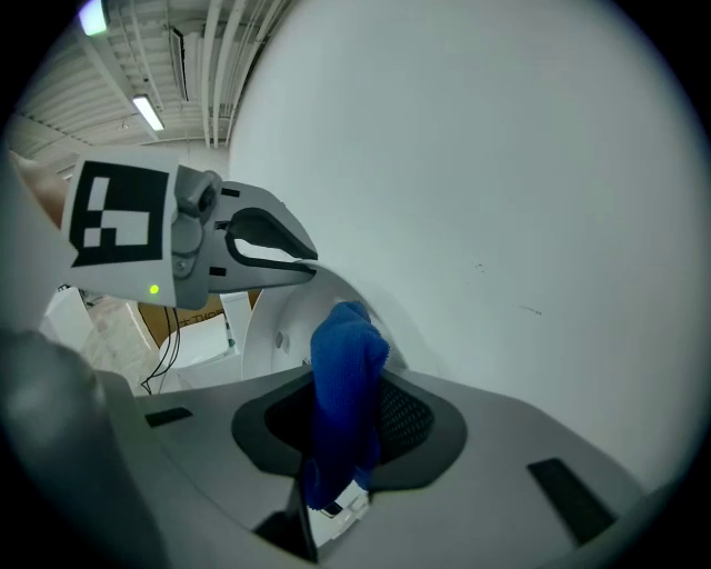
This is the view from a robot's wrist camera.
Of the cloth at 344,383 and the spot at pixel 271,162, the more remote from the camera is the spot at pixel 271,162.
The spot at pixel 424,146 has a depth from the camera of 17.1 cm.
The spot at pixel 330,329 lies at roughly 9.5 cm from the camera.
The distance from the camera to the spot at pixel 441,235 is 18.7 cm.
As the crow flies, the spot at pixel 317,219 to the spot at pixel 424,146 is 28.0 cm.
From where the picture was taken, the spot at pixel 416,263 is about 22.2 cm away.
